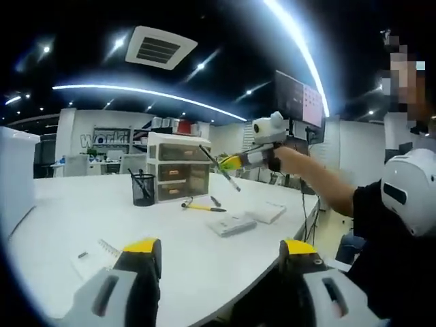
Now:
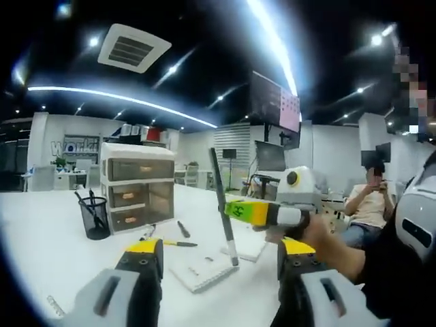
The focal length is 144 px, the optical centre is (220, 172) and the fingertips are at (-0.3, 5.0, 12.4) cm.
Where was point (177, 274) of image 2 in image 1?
[210, 226]
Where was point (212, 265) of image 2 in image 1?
[237, 221]
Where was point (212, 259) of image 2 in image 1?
[237, 218]
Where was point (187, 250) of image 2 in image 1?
[218, 213]
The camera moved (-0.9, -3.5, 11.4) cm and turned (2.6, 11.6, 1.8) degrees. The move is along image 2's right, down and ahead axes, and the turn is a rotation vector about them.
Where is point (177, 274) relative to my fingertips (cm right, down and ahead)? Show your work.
Match in image 1: (210, 226)
Lens distortion: too large to triangulate
Depth ~ 19.5 cm
Right of the camera ~ -7.5 cm
Down from the camera ~ 17.6 cm
Offset = (right, down, depth) - fingertips = (-7.5, 17.6, 19.5) - (-0.3, 5.0, 12.4) = (-7.2, 12.6, 7.1) cm
Would closing now pinch that exact spot? no
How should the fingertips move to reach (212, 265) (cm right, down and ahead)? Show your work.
Match in image 1: (237, 221)
Lens distortion: too large to triangulate
Depth ~ 22.8 cm
Right of the camera ~ -1.6 cm
Down from the camera ~ 17.2 cm
Offset = (right, down, depth) - fingertips = (-1.6, 17.2, 22.8) - (-0.3, 5.0, 12.4) = (-1.3, 12.2, 10.4) cm
Would closing now pinch that exact spot? no
